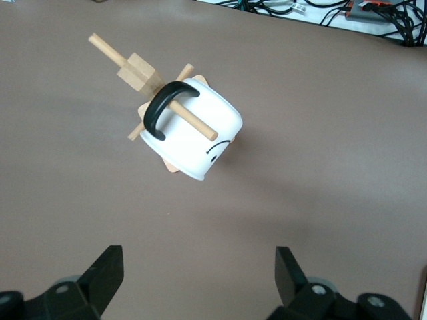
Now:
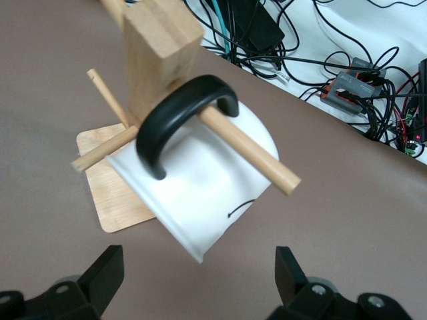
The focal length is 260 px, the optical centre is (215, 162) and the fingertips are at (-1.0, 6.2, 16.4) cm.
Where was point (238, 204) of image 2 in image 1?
[212, 145]
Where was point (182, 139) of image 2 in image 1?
[172, 115]
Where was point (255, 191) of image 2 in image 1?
[224, 135]
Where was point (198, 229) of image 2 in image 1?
[190, 162]
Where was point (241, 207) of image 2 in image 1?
[216, 146]
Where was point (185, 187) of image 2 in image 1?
[178, 141]
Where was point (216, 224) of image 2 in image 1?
[201, 159]
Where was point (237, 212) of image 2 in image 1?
[214, 149]
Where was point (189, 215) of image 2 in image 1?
[183, 156]
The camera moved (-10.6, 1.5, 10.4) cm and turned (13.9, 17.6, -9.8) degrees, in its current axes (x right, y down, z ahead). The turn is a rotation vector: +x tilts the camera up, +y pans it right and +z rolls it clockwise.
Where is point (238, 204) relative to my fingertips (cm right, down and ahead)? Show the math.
Match in image 1: (212, 145)
Lens distortion: small
Corrected for the turn = (212, 145) rotated by (-13.9, -17.6, 9.8) degrees = (126, 202)
Shift in x = 126 - 238 = -112 px
Pixels from centre = 126 - 215 = -89 px
Depth = (focal length * move right - pixels from centre * move ahead) / shift = (260 * (-10.6) - (-89) * 10.4) / (-112) = (-2756 - (-925.6)) / (-112) = -1830.4 / (-112) = 16.3 cm
Right of the camera = (x - centre x) * depth / focal length = (238 - 215) * 16.3 / 260 = 1.4 cm
Down from the camera = (y - centre y) * depth / focal length = (204 - 162) * 16.3 / 260 = 2.6 cm
From the fingertips = (right, down, depth) - fingertips = (1.4, 2.6, 16.3) - (-1.0, 6.2, 16.4) = (2.4, -3.6, -0.1) cm
If I closed now, would that point be between the fingertips? no
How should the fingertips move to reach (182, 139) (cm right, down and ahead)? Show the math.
Match in image 1: (172, 115)
Lens distortion: small
Corrected for the turn = (172, 115) rotated by (-13.9, -17.6, 9.8) degrees = (89, 163)
Shift in x = 89 - 182 = -93 px
Pixels from centre = 89 - 215 = -126 px
Depth = (focal length * move right - pixels from centre * move ahead) / shift = (260 * (-10.6) - (-126) * 10.4) / (-93) = (-2756 - (-1310.4)) / (-93) = -1445.6 / (-93) = 15.5 cm
Right of the camera = (x - centre x) * depth / focal length = (182 - 215) * 15.5 / 260 = -2.0 cm
Down from the camera = (y - centre y) * depth / focal length = (139 - 162) * 15.5 / 260 = -1.4 cm
From the fingertips = (right, down, depth) - fingertips = (-2.0, -1.4, 15.5) - (-1.0, 6.2, 16.4) = (-1.0, -7.6, -0.9) cm
If I closed now, would that point be between the fingertips? no
